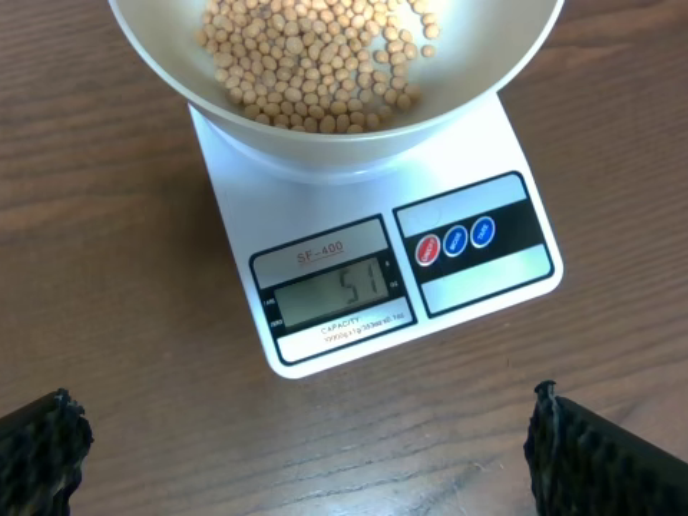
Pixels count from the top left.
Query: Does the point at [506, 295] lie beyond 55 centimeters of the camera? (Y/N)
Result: N
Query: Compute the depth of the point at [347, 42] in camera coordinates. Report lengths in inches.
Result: 8.6 inches
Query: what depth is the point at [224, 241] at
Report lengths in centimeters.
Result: 23.9 centimeters
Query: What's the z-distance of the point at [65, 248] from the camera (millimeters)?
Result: 231 millimeters
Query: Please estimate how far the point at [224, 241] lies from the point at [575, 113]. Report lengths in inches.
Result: 8.1 inches
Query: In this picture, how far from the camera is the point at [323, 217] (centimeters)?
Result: 22.4 centimeters
